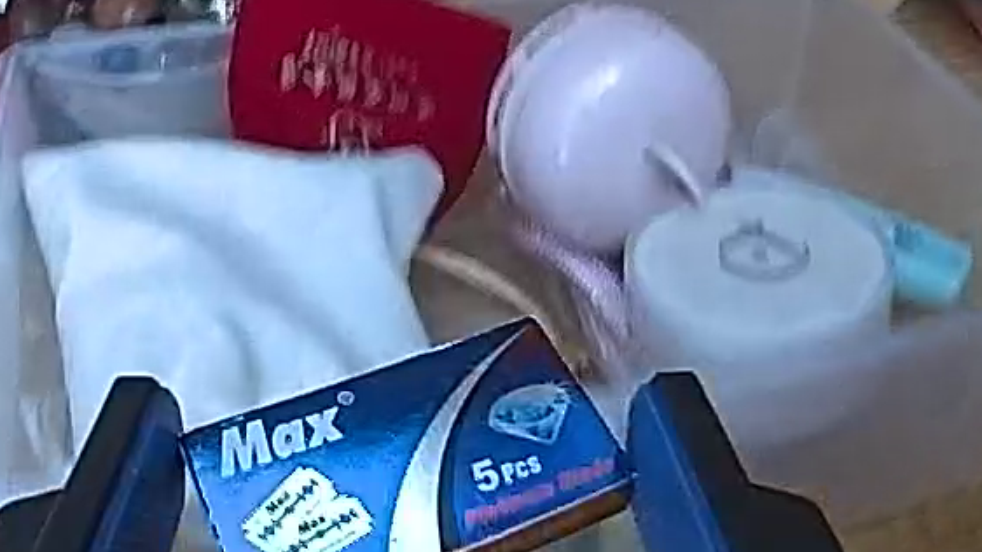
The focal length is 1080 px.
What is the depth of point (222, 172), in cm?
26.3
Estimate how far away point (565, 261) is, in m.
0.29
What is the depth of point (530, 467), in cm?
11.7
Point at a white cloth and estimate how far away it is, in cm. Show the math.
Pixel: (240, 273)
Opposite edges: (54, 295), (411, 253)
Size in pixels = √((411 - 54)² + (295 - 253)²) = 359 px
Actual size ≈ 8.7 cm
Depth = focal length · actual size / size in pixels = 1080 · 8.7 / 359 = 26.2 cm
